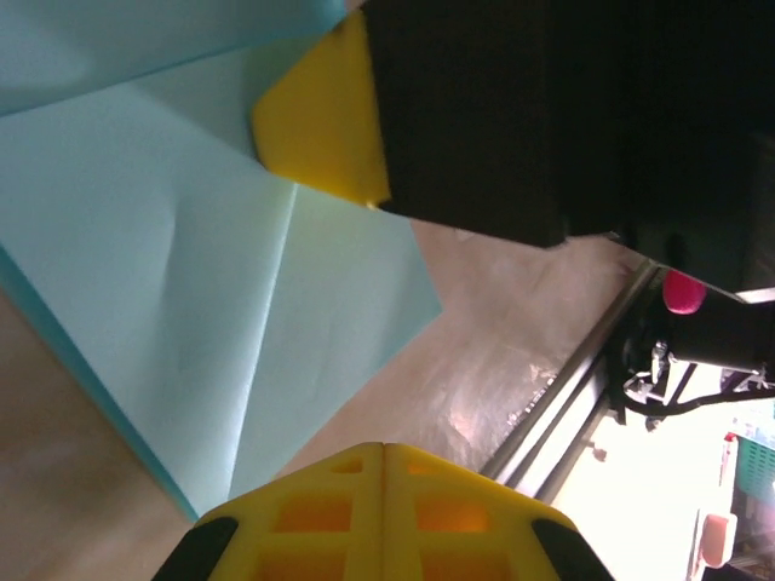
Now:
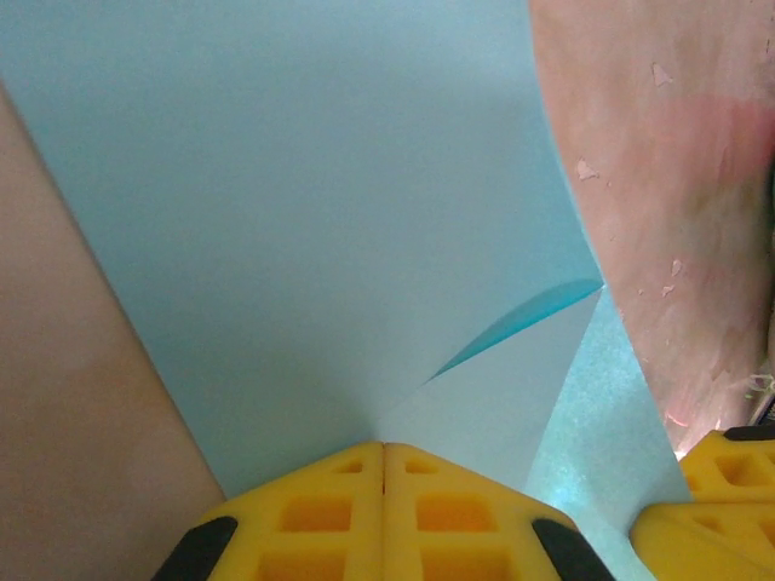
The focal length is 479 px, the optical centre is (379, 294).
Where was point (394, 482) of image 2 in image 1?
on the gripper
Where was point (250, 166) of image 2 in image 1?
out of view
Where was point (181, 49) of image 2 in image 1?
out of view
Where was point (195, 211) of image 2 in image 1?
out of view
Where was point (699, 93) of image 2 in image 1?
out of view
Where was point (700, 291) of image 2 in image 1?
hidden
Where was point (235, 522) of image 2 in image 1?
on the gripper
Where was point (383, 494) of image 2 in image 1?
on the gripper
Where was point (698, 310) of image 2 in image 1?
hidden
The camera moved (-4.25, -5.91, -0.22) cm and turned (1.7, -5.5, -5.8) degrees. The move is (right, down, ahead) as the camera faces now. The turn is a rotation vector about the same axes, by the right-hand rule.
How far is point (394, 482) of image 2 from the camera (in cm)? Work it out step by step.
In image 1: it moves with the camera, so can't triangulate
Depth by eye ~ 7.5 cm
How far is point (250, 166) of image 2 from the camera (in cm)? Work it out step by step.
In image 1: out of view, so can't triangulate
Depth by eye ~ 7.0 cm
